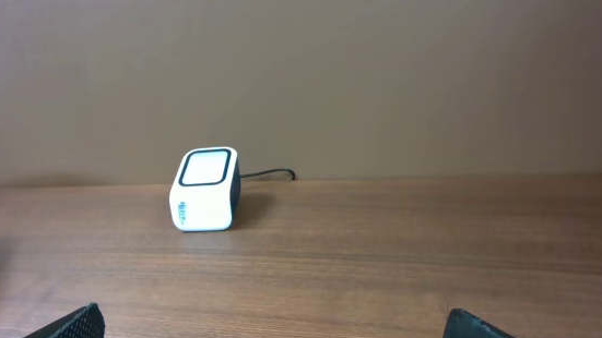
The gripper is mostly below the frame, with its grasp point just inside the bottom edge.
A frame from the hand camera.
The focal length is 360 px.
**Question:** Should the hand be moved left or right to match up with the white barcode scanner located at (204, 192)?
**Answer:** From what I can see, left.

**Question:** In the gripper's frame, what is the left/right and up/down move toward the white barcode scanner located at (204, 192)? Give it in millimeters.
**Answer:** Shift 99 mm to the left and 132 mm down.

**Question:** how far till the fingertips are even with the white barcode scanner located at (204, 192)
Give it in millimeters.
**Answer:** Looks like 382 mm.

